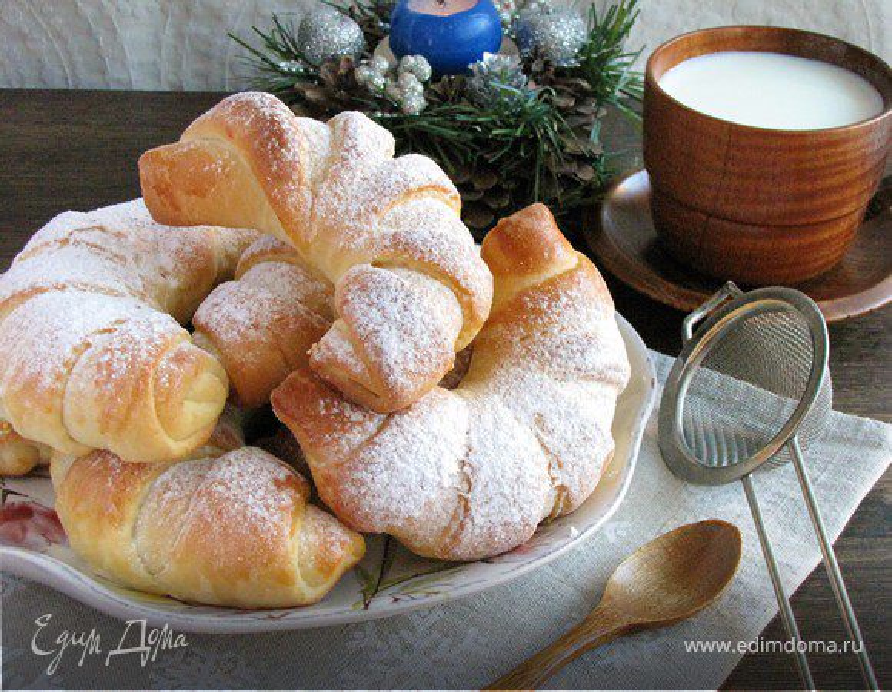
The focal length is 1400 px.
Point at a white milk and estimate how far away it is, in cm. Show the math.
Location: (772, 91)
Edges: (660, 79), (882, 102)
Apparent size = sqrt((882 - 660)^2 + (102 - 79)^2) = 223 px
Physical size: about 9.2 cm
Depth = focal length * physical size / apparent size = 1400 * 9.2 / 223 = 57.8 cm
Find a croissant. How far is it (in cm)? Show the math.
Location: (340, 236)
Edges: (202, 116), (466, 343)
Apparent size = sqrt((466 - 202)^2 + (343 - 116)^2) = 348 px
Physical size: about 11.2 cm
Depth = focal length * physical size / apparent size = 1400 * 11.2 / 348 = 45.1 cm
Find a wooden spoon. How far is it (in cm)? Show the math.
Location: (645, 594)
Edges: (491, 686), (737, 532)
Apparent size = sqrt((737 - 491)^2 + (686 - 532)^2) = 290 px
Physical size: about 9.5 cm
Depth = focal length * physical size / apparent size = 1400 * 9.5 / 290 = 45.9 cm
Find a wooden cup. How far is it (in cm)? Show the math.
Location: (762, 168)
Edges: (654, 208), (891, 119)
Apparent size = sqrt((891 - 654)^2 + (208 - 119)^2) = 253 px
Physical size: about 10.1 cm
Depth = focal length * physical size / apparent size = 1400 * 10.1 / 253 = 55.9 cm
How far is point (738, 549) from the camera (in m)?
0.464
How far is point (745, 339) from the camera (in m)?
0.546
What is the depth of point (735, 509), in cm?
49.3
